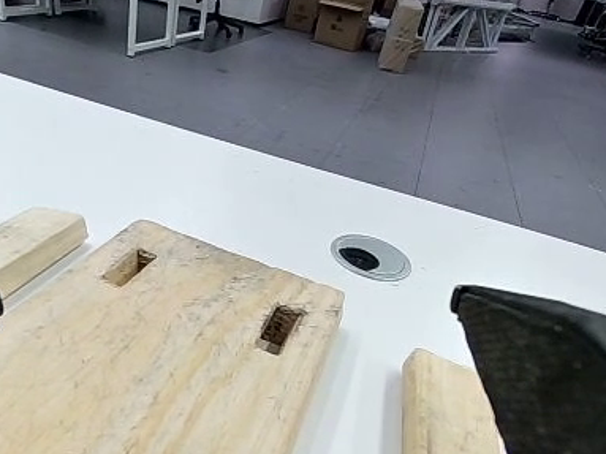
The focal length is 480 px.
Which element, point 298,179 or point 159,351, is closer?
point 159,351

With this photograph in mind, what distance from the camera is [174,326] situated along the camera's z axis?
0.220 m

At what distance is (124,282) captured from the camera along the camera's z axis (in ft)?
0.835

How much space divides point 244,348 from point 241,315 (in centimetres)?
2.4

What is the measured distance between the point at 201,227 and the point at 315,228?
9.2cm

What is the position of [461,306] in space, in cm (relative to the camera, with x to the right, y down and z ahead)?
(3.0, 1.5, 9.6)

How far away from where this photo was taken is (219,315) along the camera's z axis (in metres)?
0.235

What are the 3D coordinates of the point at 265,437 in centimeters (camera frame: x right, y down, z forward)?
(-1.4, 8.2, 18.0)

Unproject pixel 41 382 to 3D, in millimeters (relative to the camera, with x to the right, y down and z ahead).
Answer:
(-103, 61, 174)

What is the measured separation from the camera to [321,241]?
0.377 meters

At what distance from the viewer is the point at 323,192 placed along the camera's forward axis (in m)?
0.450

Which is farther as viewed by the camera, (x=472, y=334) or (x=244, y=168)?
(x=244, y=168)

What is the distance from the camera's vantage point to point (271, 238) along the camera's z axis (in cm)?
36.3

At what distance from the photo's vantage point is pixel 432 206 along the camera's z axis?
474mm

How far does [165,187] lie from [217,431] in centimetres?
25.8

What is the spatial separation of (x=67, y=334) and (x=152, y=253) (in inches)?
3.09

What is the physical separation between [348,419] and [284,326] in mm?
57

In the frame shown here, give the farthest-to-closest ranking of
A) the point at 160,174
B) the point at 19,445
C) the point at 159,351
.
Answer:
the point at 160,174 > the point at 159,351 > the point at 19,445

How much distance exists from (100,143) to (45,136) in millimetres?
50

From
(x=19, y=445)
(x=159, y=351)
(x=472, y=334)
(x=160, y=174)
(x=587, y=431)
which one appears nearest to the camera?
(x=587, y=431)

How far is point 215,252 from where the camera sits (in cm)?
28.5

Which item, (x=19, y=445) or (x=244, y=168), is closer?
(x=19, y=445)

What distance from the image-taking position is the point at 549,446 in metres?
0.071
